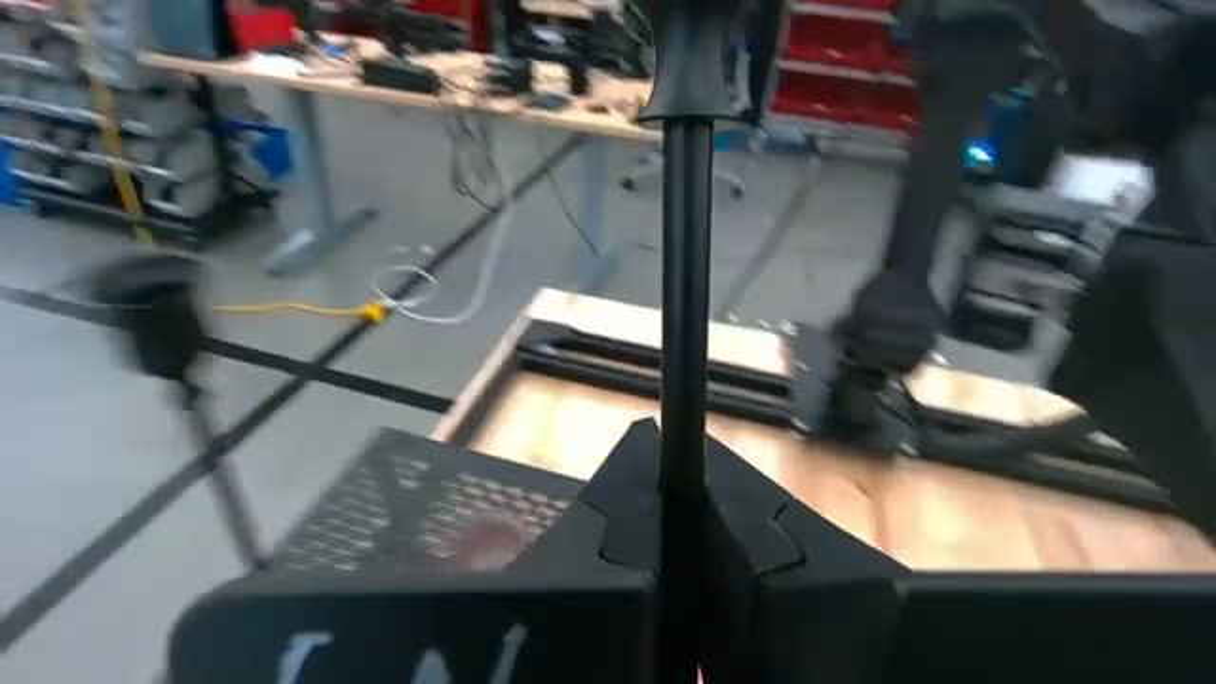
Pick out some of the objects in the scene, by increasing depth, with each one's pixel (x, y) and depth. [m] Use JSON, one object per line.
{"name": "black perforated metal plate", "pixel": [409, 500], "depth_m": 0.370}
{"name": "wooden workbench", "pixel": [924, 515], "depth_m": 0.572}
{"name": "wooden workbench", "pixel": [335, 78], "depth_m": 1.969}
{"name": "yellow extension cord", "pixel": [371, 312], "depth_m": 2.274}
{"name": "metal storage rack", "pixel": [192, 185], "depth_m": 2.461}
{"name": "red storage bin", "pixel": [812, 38], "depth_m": 3.926}
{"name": "metal storage rack", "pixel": [842, 75], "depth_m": 4.027}
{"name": "red storage bin", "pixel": [816, 95], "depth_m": 4.135}

